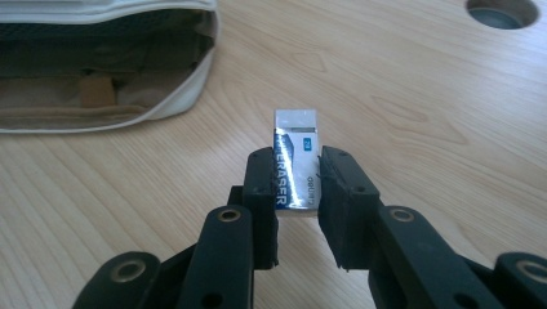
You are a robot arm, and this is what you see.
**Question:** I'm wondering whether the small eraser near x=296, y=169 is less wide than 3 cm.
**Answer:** Yes

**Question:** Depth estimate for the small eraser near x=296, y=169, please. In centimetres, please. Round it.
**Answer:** 9

